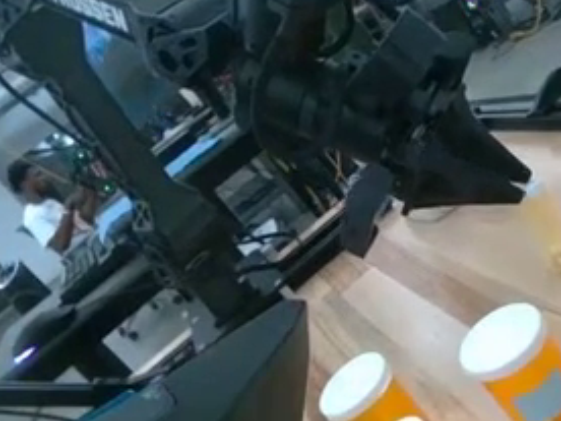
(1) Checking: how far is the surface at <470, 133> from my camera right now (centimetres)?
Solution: About 43.2 centimetres.
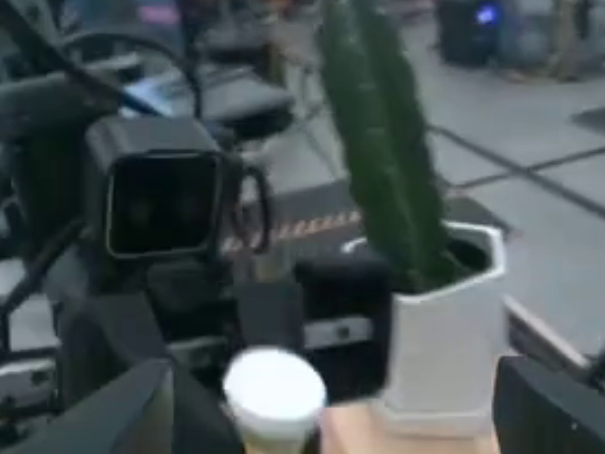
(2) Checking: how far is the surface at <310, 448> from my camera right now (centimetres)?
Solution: About 19.7 centimetres.
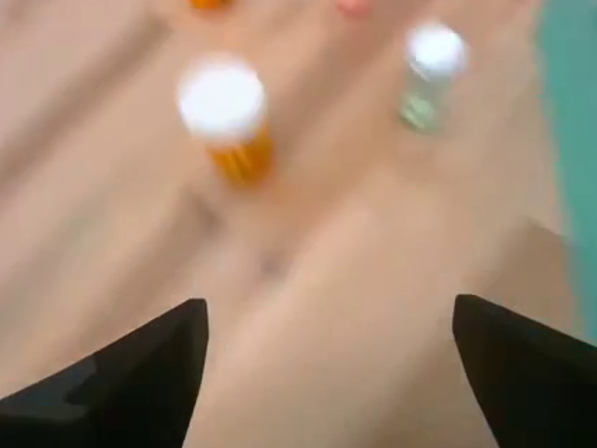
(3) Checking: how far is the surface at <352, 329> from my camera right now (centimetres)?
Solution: About 25.7 centimetres.
